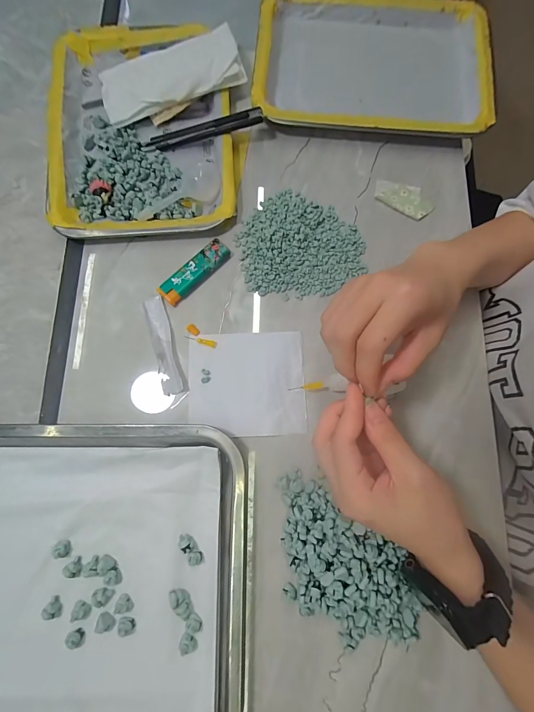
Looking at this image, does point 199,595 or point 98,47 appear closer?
point 199,595

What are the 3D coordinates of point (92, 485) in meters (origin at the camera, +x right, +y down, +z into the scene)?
(-0.152, 0.113, 0.287)

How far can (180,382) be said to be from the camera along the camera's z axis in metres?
0.307

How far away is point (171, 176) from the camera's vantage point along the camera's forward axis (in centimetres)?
35.6

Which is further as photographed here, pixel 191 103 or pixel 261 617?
pixel 191 103

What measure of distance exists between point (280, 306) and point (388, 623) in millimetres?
281

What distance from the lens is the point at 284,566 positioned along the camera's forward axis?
27.8 centimetres

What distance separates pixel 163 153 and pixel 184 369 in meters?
0.243

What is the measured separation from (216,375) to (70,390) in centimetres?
13.5

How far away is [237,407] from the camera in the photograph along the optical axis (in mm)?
305

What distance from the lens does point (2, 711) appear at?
0.260 metres

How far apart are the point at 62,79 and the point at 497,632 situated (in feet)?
2.019

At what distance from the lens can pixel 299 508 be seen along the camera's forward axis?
28.1 centimetres

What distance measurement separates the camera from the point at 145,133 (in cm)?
36.6

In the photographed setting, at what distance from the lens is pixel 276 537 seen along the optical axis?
0.282 metres

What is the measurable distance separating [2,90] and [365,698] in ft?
2.357

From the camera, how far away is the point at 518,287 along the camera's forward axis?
0.993ft

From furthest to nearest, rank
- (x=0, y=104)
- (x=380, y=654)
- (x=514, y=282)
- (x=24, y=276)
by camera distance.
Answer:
(x=0, y=104) > (x=24, y=276) > (x=514, y=282) > (x=380, y=654)

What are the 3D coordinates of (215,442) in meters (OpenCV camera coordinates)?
(-0.044, 0.075, 0.283)

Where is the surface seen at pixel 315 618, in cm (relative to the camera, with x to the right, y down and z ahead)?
(4.0, 21.7, 27.2)

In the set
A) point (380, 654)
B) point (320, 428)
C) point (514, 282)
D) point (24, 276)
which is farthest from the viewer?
point (24, 276)

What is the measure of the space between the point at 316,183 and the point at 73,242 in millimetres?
265

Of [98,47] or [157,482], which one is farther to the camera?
[98,47]
